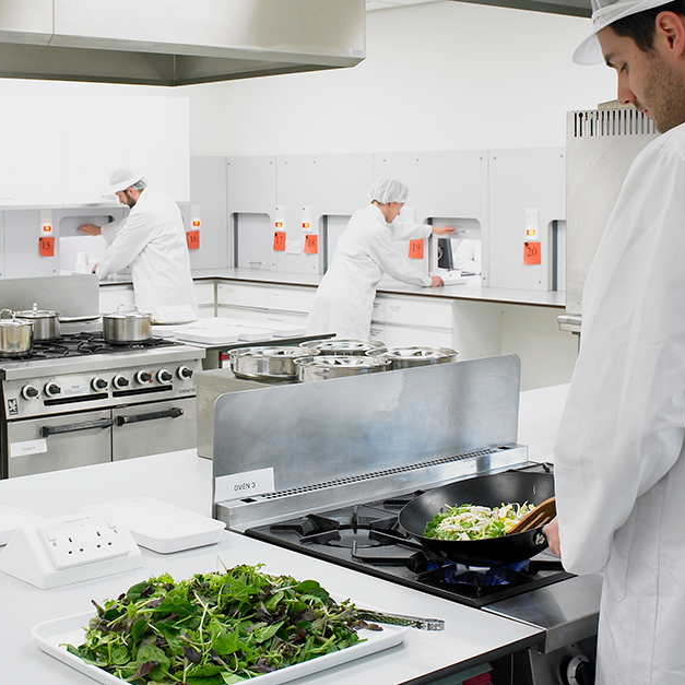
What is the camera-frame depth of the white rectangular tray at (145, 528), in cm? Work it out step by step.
Edge pixels: (90, 505), (212, 544)
True size parallel to the image plane ≈ 22.7 cm
Size in pixels = √((212 - 90)² + (544 - 505)²) = 128 px
Focal length ≈ 1090 px
Distance from the camera = focal length × true size / size in pixels = 1090 × 22.7 / 128 = 193.3 cm
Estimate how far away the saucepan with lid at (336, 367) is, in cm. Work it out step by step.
Edge pixels: (296, 373), (387, 362)
True size parallel to the image plane ≈ 21.1 cm
Size in pixels = √((387 - 296)² + (373 - 362)²) = 92 px
Distance from the camera = focal length × true size / size in pixels = 1090 × 21.1 / 92 = 250.0 cm
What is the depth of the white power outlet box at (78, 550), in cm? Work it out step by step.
Edge pixels: (0, 565), (131, 535)
True size parallel to the image plane ≈ 21.8 cm
Size in pixels = √((131 - 0)² + (565 - 535)²) = 134 px
Distance from the camera = focal length × true size / size in pixels = 1090 × 21.8 / 134 = 177.3 cm
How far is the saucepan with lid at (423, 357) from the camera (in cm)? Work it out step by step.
Edge pixels: (382, 358), (453, 349)
True size parallel to the image plane ≈ 17.1 cm
Size in pixels = √((453 - 382)² + (358 - 349)²) = 72 px
Distance from the camera = focal length × true size / size in pixels = 1090 × 17.1 / 72 = 258.9 cm
